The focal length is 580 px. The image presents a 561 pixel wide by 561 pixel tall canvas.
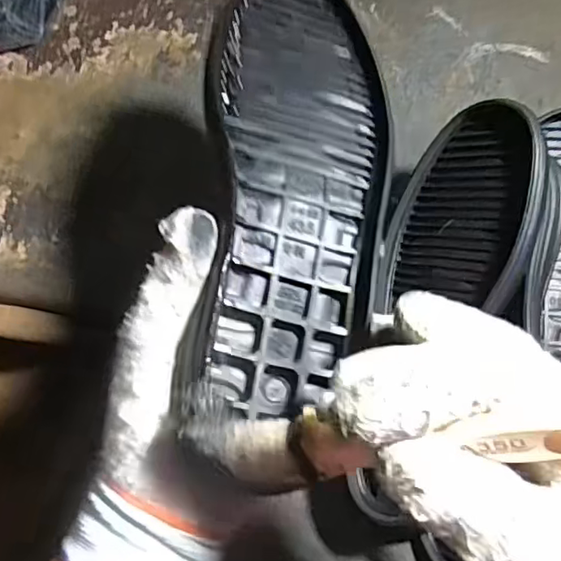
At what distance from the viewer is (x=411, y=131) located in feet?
1.747

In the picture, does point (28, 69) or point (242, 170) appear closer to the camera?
point (242, 170)

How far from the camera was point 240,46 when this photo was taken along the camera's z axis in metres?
0.332

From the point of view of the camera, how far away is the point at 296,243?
0.948 feet

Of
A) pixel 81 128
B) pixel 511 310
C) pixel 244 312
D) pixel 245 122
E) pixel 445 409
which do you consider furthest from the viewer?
pixel 81 128

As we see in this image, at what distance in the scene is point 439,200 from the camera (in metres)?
0.427

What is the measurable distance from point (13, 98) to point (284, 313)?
0.425m

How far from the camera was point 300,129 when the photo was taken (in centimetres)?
32.0

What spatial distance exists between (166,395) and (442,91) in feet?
1.403

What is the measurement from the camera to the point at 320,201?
0.979ft

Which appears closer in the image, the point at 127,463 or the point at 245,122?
the point at 127,463

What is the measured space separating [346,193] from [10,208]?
1.072 ft

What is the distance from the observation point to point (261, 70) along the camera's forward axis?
0.333 m

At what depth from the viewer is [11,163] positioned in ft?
1.703

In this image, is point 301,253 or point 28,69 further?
point 28,69

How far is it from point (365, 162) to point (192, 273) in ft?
0.407

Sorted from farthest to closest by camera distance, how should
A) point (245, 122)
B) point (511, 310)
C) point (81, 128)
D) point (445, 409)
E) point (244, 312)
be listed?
point (81, 128) > point (511, 310) > point (245, 122) > point (244, 312) > point (445, 409)

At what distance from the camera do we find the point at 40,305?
477 millimetres

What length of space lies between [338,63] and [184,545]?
27.2cm

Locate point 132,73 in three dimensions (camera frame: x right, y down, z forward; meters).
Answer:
(-0.147, -0.206, 0.575)

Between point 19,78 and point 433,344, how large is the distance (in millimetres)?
515

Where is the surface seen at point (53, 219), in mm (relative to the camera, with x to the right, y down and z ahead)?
(-192, -51, 491)

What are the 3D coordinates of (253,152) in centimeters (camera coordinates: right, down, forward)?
(-1.4, -6.6, 30.1)
